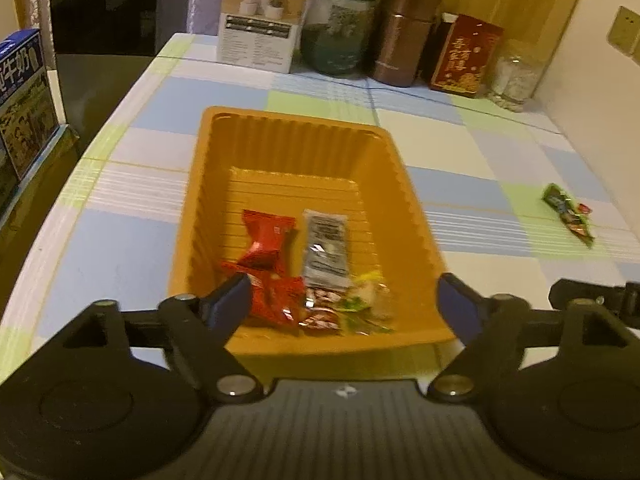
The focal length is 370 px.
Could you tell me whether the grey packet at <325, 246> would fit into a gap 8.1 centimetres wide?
Yes.

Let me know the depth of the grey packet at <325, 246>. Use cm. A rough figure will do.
Its depth is about 33 centimetres.

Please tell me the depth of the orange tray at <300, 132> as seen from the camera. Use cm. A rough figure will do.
Depth: 41 centimetres.

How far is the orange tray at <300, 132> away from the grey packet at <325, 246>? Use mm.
Just about 140 millimetres.

